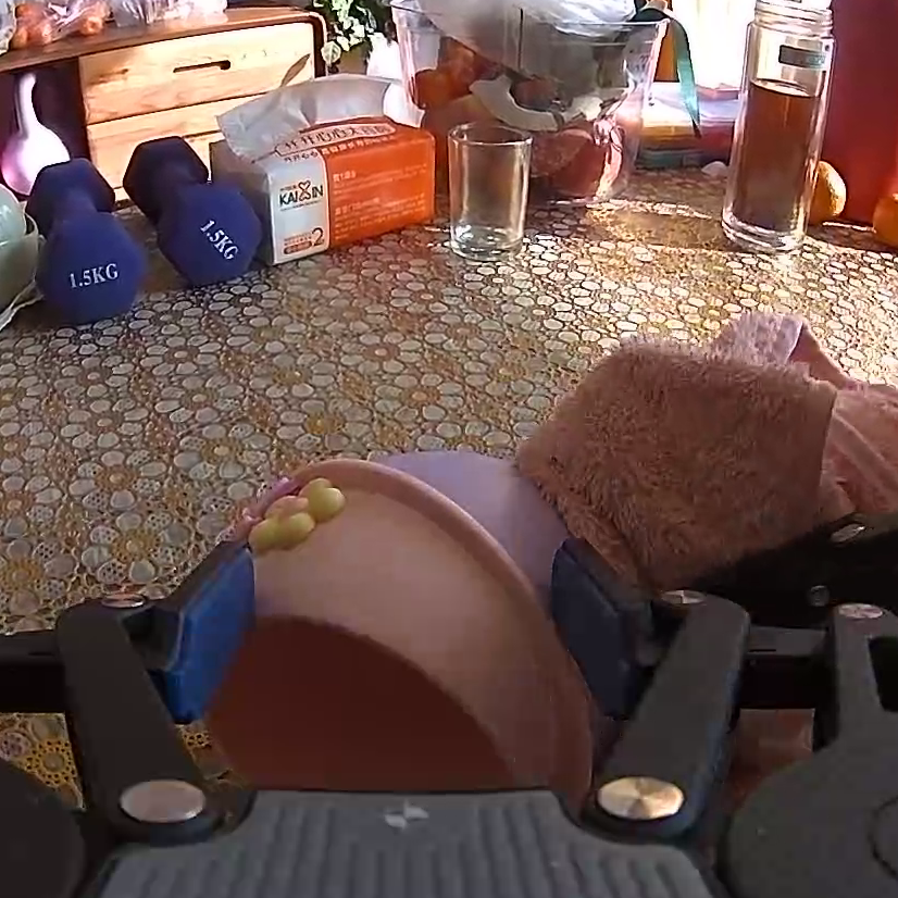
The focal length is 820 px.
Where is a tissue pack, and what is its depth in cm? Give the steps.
Location: (353, 179)
Edge pixels: (318, 124), (337, 246)
Span in pixels = √((337 - 318)² + (246 - 124)²) = 123 px
Real span ≈ 8.0 cm
Distance from the camera = focal length × real span / span in pixels = 820 × 8.0 / 123 = 53.3 cm
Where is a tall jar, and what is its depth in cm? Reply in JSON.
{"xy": [788, 57], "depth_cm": 46.2}
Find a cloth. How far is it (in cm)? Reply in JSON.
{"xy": [685, 459], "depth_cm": 15.6}
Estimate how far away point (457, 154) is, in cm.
49.9
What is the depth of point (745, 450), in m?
0.150
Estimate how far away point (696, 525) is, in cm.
15.3
